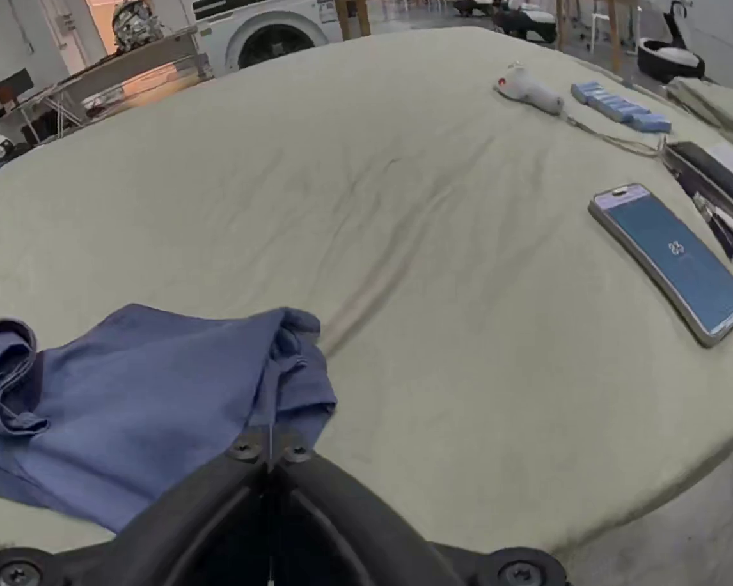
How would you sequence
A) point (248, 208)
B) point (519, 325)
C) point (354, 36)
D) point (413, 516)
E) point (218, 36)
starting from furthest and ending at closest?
point (354, 36)
point (218, 36)
point (248, 208)
point (519, 325)
point (413, 516)

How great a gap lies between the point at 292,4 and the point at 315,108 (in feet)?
3.652

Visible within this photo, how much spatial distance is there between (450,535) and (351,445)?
0.218 ft

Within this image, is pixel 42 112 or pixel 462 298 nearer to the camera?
pixel 462 298

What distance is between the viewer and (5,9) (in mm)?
2399

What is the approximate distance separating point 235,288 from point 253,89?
61.0 centimetres

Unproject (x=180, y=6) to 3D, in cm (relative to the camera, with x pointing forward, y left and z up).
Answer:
(412.1, 272.1, 473.2)

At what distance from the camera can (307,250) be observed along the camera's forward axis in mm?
277

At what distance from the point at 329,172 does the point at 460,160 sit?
134 mm

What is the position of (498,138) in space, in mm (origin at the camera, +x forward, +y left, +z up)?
(370, -154, 164)

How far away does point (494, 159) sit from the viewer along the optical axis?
339mm

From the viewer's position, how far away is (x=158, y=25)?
1236 millimetres

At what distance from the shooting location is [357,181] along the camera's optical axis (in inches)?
13.31

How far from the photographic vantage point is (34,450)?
0.142 meters

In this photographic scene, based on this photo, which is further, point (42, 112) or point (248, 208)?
point (42, 112)

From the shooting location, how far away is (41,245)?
340mm

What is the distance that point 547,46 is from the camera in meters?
3.180

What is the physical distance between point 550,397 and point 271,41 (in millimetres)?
1640

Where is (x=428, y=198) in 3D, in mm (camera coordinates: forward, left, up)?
(304, -55, 79)

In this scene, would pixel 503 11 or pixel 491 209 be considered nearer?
pixel 491 209

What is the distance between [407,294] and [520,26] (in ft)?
14.218

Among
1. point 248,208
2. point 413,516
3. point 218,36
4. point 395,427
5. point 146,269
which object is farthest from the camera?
point 218,36

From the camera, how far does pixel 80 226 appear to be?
1.175 feet
